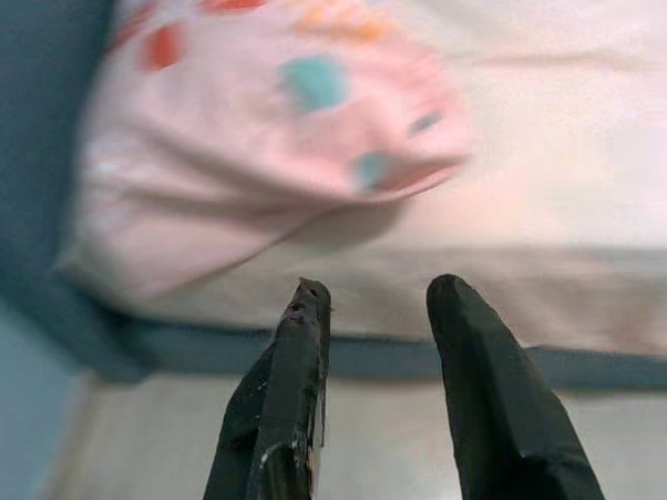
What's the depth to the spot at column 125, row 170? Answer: 41 centimeters
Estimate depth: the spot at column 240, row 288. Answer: 51 centimeters
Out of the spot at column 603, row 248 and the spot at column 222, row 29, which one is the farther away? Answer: the spot at column 603, row 248
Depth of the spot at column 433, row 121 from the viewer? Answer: 41 centimeters
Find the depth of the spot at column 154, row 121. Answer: 40 centimeters
